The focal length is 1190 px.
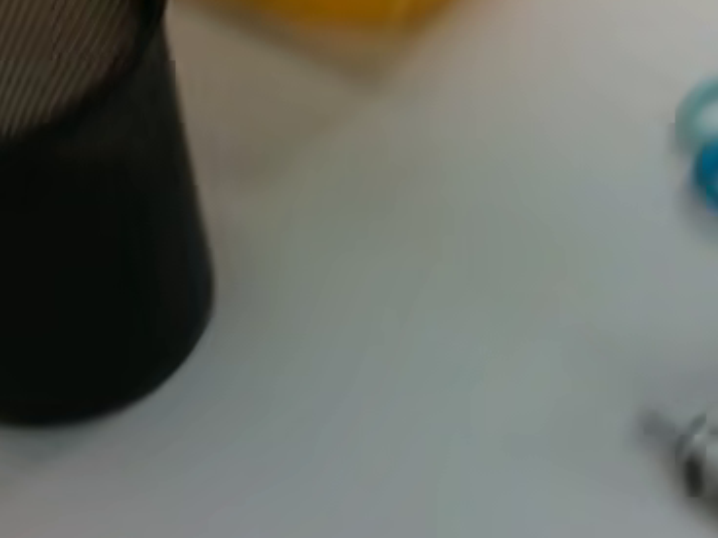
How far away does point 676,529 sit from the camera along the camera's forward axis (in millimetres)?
267

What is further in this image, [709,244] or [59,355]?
[709,244]

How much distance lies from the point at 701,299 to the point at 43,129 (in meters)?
0.17

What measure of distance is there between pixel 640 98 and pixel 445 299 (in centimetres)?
8.8

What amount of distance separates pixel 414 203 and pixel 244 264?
0.160 feet

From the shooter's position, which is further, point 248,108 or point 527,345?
point 248,108

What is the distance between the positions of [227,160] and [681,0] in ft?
0.47

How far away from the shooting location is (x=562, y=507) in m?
0.27

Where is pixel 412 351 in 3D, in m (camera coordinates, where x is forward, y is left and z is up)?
(0.293, -0.013, -0.020)

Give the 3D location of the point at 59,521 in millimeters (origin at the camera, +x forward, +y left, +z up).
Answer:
(268, 68, -58)

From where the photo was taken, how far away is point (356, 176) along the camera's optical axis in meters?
0.33

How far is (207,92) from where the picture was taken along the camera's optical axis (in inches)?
13.52

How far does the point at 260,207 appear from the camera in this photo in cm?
31.9

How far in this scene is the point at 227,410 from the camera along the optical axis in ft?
0.93

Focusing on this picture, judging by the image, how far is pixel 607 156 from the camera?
328 millimetres

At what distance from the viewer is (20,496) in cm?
27.2

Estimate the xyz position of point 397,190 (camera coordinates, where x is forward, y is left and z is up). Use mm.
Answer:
(322, -10, 21)

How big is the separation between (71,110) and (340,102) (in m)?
0.14

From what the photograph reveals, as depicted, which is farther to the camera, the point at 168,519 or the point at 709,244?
the point at 709,244

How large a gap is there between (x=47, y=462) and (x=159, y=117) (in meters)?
0.10

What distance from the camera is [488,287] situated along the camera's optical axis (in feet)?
1.00
